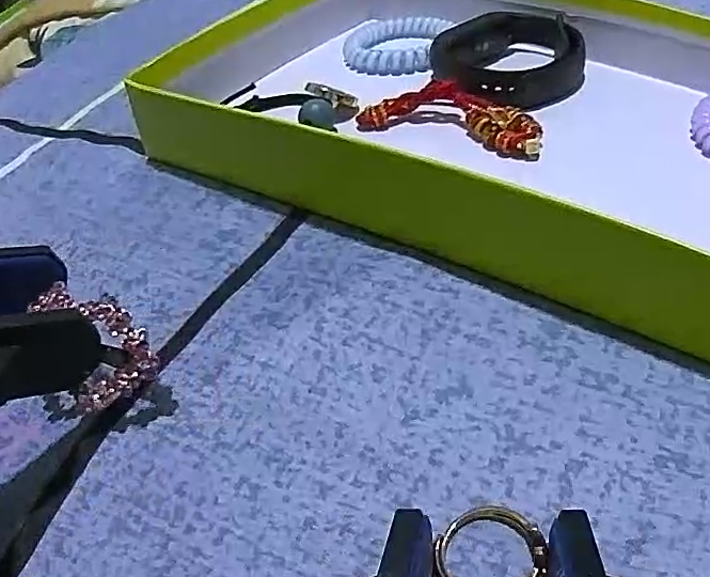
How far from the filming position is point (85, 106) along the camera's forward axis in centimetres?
29.8

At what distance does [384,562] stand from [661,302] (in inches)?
3.44

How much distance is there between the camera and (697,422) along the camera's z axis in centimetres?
13.1

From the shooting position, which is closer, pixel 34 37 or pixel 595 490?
pixel 595 490

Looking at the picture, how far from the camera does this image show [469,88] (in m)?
0.233

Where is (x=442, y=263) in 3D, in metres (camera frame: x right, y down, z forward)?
(0.024, -0.007, 0.179)

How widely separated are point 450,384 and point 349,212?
64 mm

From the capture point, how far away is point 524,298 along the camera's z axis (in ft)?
0.542

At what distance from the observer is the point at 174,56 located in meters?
0.241

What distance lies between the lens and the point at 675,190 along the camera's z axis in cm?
18.9

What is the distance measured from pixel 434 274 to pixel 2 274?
11.5cm

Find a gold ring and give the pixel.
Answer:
(489, 558)

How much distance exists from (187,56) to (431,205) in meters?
0.138

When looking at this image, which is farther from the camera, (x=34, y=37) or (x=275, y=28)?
(x=34, y=37)

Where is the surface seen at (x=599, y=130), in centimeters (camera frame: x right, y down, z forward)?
(8.4, -5.8, 21.8)

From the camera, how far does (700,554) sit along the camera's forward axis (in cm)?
10.9

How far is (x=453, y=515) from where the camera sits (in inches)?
4.98
